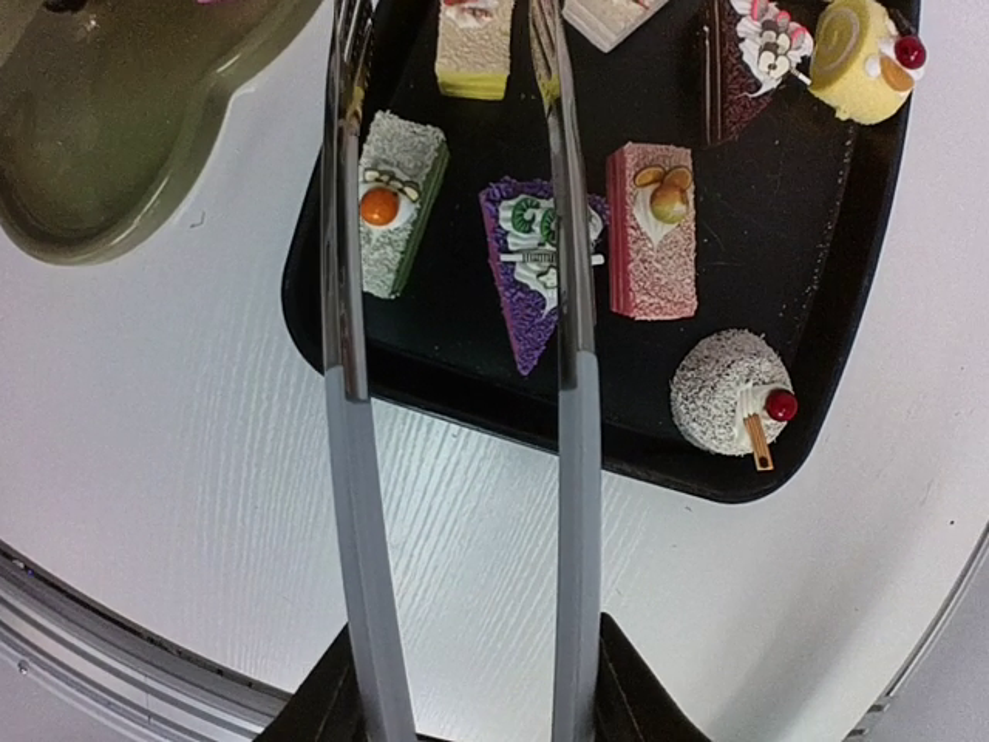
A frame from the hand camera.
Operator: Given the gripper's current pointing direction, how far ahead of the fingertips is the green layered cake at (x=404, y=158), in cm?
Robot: Something like 13.1 cm.
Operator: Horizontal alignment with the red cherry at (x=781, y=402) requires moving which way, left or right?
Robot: The answer is right.
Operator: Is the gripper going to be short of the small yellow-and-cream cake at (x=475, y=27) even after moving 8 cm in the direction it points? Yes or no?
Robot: yes
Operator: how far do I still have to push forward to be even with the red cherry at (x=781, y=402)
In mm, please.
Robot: 103 mm or so.
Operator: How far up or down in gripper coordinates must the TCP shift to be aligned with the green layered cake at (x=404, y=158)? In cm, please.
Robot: The gripper should go 7.7 cm up.
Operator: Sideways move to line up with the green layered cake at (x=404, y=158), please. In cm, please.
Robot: Close to 2.6 cm to the left.
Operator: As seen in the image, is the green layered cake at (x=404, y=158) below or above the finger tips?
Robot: The green layered cake at (x=404, y=158) appears above the finger tips in the image.
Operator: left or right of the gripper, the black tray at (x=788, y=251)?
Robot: Hmm, right.
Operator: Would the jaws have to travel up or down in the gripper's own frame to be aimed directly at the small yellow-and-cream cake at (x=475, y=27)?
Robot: The gripper should go up.
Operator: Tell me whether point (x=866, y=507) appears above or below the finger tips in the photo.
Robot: In the photo, point (x=866, y=507) is above the finger tips.
